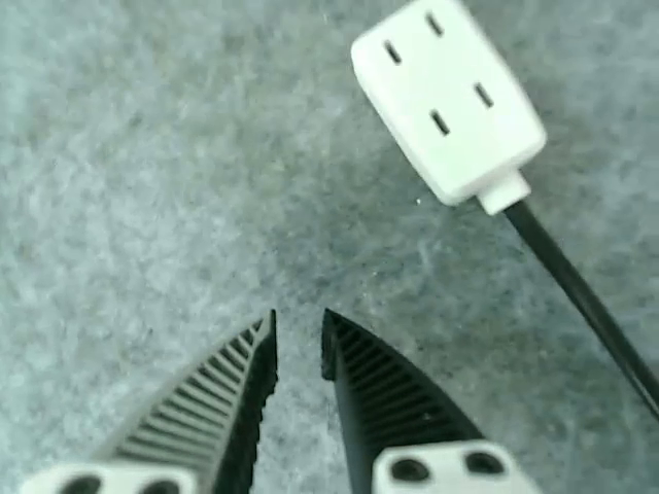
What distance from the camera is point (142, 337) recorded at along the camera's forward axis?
14.8 cm

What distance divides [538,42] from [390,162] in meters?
0.051

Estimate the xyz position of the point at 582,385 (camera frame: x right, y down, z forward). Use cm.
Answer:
(6.9, 3.7, 12.6)

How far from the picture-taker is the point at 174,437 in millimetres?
83

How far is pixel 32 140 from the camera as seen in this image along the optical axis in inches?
6.09

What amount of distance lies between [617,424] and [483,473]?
7.6 cm

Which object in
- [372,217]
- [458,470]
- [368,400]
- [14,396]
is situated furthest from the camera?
[14,396]

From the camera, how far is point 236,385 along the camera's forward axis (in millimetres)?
96

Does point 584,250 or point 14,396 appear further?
point 14,396

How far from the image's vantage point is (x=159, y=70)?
147 millimetres

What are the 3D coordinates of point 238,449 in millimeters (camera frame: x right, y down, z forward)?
(-17, 38, 87)

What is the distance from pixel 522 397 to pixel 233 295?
0.290 ft

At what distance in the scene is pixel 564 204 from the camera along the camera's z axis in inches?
4.98

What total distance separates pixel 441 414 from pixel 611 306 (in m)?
0.068

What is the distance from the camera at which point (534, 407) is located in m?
0.129

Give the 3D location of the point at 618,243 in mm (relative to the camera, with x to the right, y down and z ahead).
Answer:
(77, -1, 124)

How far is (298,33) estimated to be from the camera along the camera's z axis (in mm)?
139

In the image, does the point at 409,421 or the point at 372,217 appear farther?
the point at 372,217

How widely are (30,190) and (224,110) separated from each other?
0.072m

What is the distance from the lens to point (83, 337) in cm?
15.2

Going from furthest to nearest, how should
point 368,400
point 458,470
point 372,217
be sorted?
point 372,217
point 368,400
point 458,470

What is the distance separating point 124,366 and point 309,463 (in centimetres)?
6.6
